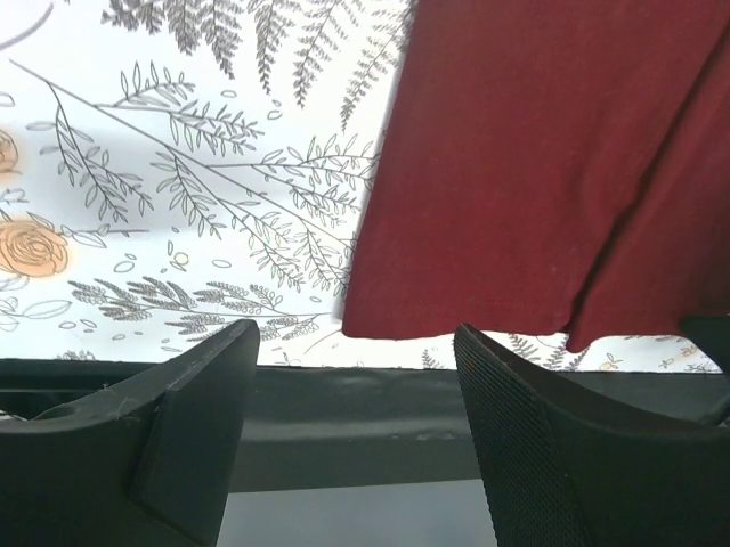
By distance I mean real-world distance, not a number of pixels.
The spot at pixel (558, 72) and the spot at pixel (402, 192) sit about 7.4 centimetres from each other.
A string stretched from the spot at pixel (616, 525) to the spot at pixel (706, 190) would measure 21.4 centimetres.
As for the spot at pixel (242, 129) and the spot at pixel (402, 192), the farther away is the spot at pixel (402, 192).
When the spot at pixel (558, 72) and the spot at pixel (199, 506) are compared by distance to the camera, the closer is the spot at pixel (199, 506).
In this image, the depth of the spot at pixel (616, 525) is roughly 6.0 centimetres.
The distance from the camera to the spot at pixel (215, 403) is 10.9 centimetres.
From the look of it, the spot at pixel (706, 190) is 21.1 centimetres from the camera.
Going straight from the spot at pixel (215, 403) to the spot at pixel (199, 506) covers 2.3 centimetres.
